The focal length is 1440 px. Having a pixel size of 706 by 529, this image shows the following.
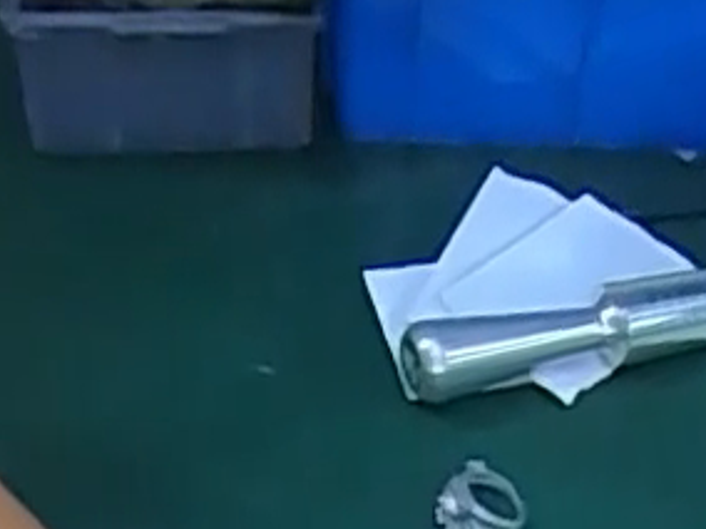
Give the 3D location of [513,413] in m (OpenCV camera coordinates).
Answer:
(0.045, 0.042, 0.400)

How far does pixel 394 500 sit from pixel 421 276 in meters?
0.082

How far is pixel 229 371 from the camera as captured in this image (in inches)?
16.41

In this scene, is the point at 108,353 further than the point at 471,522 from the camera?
Yes

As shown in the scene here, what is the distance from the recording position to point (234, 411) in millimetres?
406

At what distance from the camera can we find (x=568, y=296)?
0.411 m

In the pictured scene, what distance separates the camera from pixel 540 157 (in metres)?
0.493

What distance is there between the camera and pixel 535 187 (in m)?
0.461

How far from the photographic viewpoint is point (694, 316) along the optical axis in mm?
406

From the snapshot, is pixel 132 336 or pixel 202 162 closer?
pixel 132 336

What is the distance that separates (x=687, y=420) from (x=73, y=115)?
0.232m

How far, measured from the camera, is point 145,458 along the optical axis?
41.1 cm

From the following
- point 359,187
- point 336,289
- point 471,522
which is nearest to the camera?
point 471,522

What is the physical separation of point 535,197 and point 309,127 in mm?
81

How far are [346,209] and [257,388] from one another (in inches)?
3.15

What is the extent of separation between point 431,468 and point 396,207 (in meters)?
0.110

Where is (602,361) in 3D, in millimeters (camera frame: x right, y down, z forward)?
(71, 27, 405)

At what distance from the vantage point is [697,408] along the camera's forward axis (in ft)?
1.311

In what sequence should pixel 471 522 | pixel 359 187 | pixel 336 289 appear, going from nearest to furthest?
1. pixel 471 522
2. pixel 336 289
3. pixel 359 187

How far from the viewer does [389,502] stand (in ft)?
1.206

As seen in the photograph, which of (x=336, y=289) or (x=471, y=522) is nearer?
(x=471, y=522)

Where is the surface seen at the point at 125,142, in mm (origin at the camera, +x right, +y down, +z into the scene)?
(-77, -41, 506)
